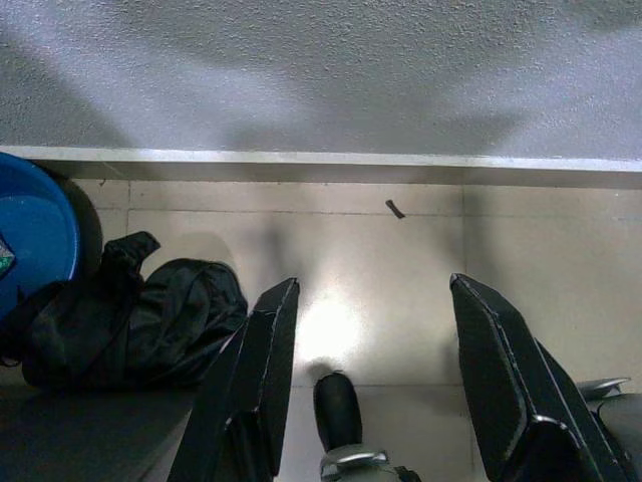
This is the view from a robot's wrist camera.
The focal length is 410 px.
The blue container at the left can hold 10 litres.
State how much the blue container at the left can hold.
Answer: The blue container can hold 10 litres.
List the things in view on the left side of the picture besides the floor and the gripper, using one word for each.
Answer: basin, fabric
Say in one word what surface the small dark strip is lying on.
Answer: floor
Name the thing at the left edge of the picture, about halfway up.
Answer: a round blue basin
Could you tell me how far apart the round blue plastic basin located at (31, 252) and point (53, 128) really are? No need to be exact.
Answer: Roughly 25cm in a straight line.
